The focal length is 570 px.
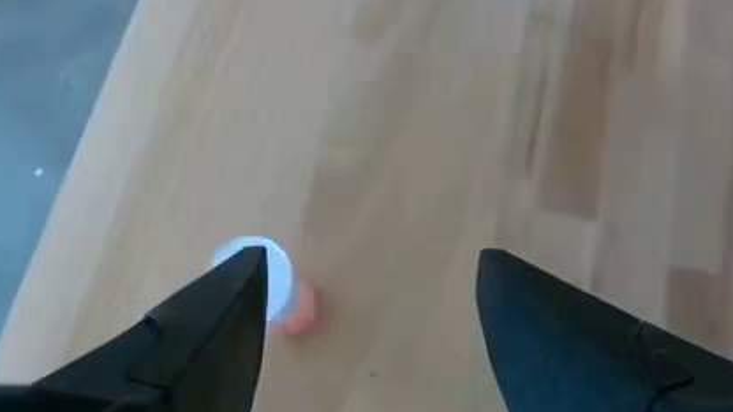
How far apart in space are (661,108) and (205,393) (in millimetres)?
405

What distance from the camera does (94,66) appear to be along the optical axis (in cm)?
147.4

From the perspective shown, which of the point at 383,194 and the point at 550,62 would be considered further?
the point at 550,62

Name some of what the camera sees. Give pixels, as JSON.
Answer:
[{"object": "pink-capped bottle", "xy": [291, 307]}]

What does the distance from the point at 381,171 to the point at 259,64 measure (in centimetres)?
8.0

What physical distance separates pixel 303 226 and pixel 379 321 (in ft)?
0.164

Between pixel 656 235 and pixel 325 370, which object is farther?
pixel 656 235

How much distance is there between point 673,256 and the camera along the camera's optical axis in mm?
366

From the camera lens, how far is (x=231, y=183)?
9.75 inches

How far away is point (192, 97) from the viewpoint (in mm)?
263

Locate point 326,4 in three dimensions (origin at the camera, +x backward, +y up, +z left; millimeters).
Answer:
(-270, 97, 19)

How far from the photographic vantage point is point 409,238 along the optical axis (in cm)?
23.3

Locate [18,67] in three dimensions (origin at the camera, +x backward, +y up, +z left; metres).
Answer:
(-1.500, 0.383, 0.966)

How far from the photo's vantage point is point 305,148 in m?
0.249

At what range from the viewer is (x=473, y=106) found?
0.811ft

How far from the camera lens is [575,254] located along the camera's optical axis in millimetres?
372

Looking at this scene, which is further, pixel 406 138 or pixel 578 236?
pixel 578 236
